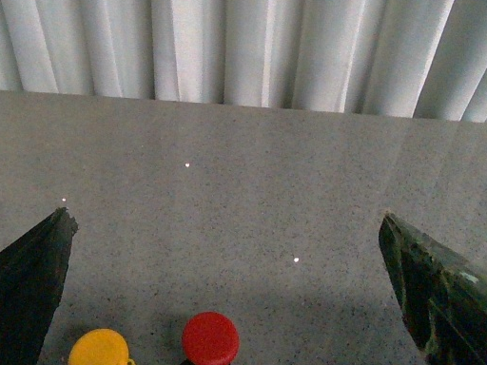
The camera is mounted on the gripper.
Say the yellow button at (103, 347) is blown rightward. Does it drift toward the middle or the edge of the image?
the middle

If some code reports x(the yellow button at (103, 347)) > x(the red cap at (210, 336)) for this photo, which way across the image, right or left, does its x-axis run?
left

